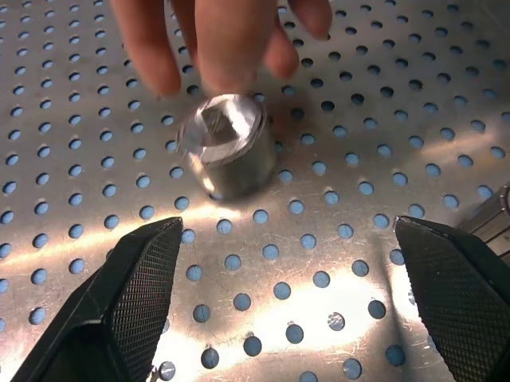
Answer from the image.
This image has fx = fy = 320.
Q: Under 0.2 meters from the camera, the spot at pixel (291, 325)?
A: yes
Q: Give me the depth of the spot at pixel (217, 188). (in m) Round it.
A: ~0.14 meters
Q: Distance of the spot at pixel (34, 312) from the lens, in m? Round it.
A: ~0.13 meters
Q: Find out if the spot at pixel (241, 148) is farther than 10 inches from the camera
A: no
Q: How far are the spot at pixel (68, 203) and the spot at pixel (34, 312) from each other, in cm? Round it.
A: ~5 centimeters
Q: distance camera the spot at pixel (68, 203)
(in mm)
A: ~157 millimeters
